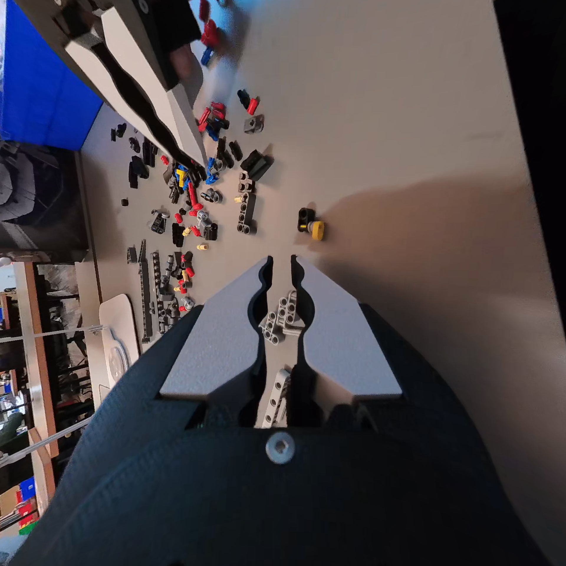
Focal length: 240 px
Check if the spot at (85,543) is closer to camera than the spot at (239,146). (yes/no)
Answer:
yes
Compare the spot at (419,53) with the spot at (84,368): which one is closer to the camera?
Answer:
the spot at (419,53)
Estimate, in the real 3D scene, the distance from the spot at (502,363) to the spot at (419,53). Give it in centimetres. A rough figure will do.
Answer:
~15 cm
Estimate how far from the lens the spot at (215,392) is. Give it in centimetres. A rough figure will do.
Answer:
~6 cm
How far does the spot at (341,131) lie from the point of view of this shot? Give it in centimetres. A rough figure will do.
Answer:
~14 cm
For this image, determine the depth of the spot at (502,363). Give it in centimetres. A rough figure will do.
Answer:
~10 cm
